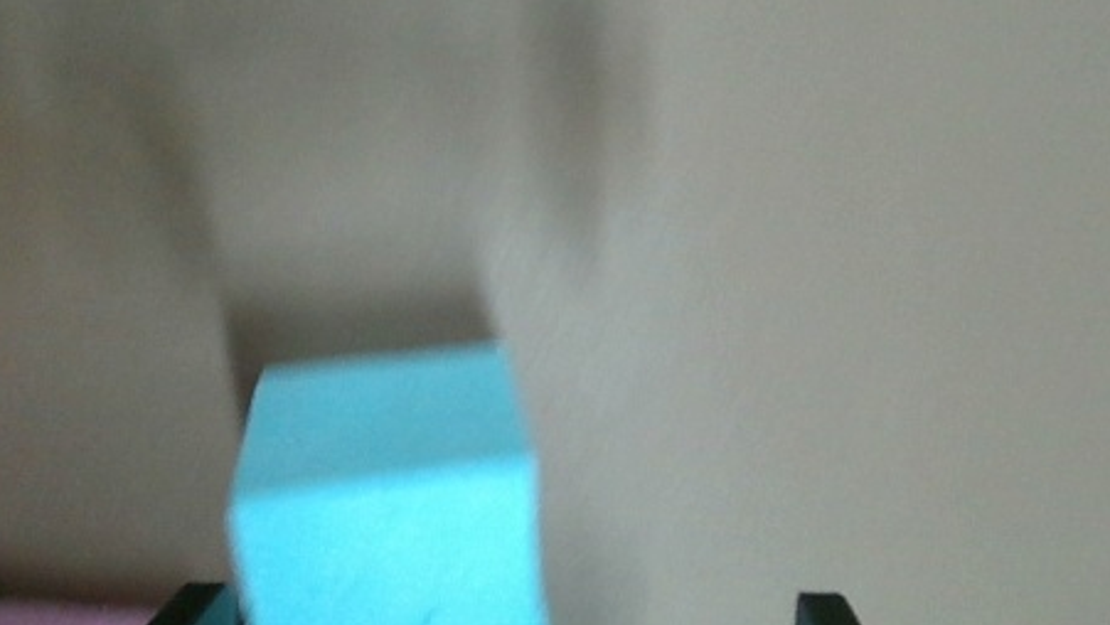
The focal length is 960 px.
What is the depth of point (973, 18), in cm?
23.9
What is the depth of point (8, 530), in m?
0.24
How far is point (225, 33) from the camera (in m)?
0.21
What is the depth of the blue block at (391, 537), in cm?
17.1
